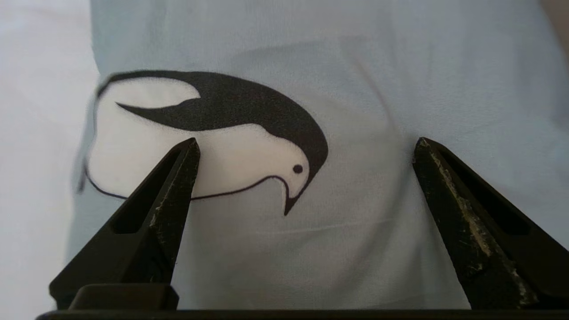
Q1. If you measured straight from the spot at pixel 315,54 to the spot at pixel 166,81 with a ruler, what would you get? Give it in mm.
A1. Roughly 105 millimeters in a straight line.

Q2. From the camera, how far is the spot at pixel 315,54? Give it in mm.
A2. It's roughly 200 millimeters from the lens.

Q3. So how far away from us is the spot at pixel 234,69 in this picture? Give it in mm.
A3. 203 millimeters.

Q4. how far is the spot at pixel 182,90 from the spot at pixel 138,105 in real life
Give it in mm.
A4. 31 millimeters or so.

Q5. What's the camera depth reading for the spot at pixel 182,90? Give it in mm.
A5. The spot at pixel 182,90 sits about 200 millimeters away.

